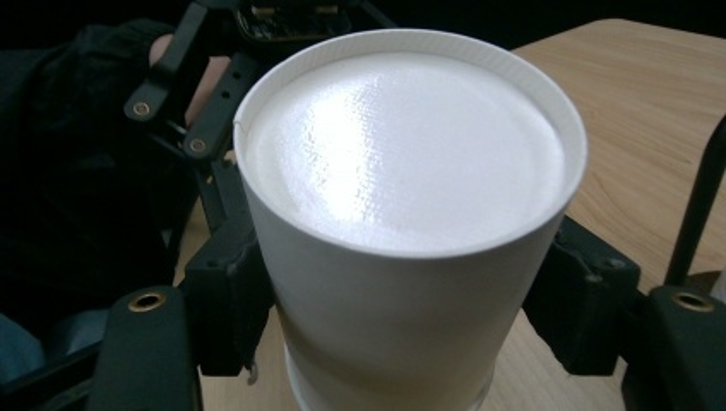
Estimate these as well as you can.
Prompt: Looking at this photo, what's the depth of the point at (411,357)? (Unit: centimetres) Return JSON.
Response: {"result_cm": 6.5}

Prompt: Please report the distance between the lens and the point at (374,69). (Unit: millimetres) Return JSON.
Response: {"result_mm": 74}

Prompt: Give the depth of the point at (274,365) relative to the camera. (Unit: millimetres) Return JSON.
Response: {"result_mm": 230}

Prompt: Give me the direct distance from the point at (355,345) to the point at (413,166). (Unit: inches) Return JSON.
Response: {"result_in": 1.3}

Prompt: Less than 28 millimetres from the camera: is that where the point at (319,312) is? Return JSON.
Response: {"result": false}

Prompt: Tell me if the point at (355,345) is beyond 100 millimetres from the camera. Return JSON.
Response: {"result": false}

